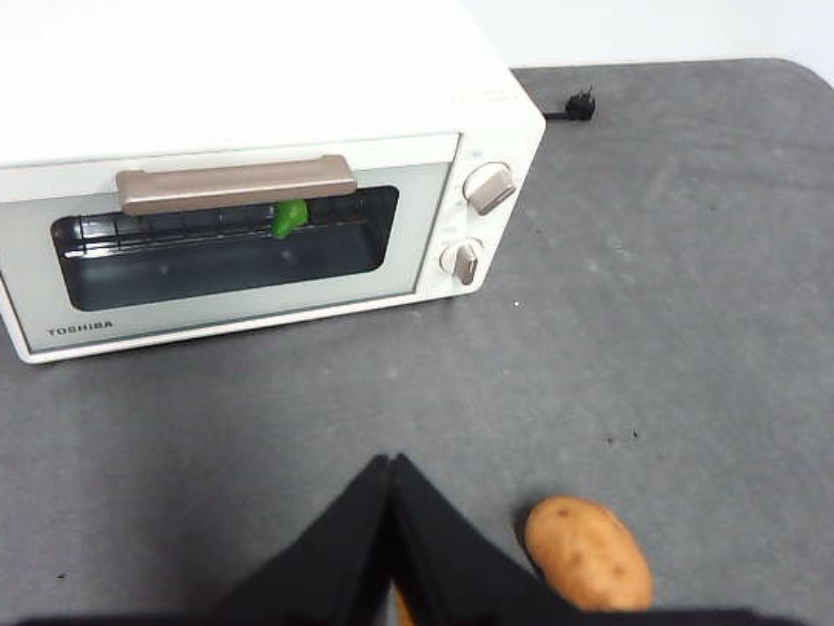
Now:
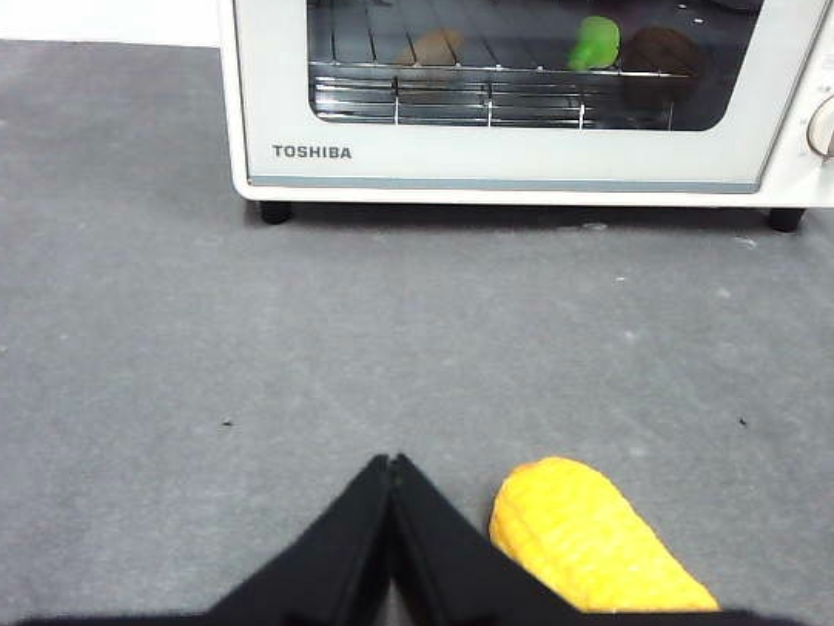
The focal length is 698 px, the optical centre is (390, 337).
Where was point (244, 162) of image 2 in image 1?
[24, 342]
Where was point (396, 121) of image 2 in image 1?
[144, 301]
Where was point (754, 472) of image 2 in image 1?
hidden
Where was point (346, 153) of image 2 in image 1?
[108, 324]
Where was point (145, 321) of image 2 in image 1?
out of view
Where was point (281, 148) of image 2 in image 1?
[53, 330]
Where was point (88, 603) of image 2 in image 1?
out of view
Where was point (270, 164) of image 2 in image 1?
[46, 340]
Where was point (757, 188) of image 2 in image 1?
[414, 291]
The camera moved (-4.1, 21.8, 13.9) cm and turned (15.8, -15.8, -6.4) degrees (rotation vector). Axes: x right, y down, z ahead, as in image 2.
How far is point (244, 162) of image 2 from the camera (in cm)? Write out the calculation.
Match in image 1: (24, 342)
Lens distortion: small
Without the rotation = (24, 342) rotated by (-15.8, 15.8, 6.4) degrees = (228, 502)
Parallax in y = 502 - 162 = 340 px
Pixels from centre = 502 - 337 = 165 px
Depth = (focal length * move down - pixels from centre * move ahead) / parallax = (698 * 21.8 - 165 * 13.9) / 340 = (15216.4 - 2293.5) / 340 = 12922.9 / 340 = 38.0 cm
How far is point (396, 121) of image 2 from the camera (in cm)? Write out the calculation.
Match in image 1: (144, 301)
Lens distortion: small
Without the rotation = (144, 301) rotated by (-15.8, 15.8, 6.4) degrees = (339, 478)
Parallax in y = 478 - 121 = 357 px
Pixels from centre = 478 - 337 = 141 px
Depth = (focal length * move down - pixels from centre * move ahead) / parallax = (698 * 21.8 - 141 * 13.9) / 357 = (15216.4 - 1959.9) / 357 = 13256.5 / 357 = 37.1 cm
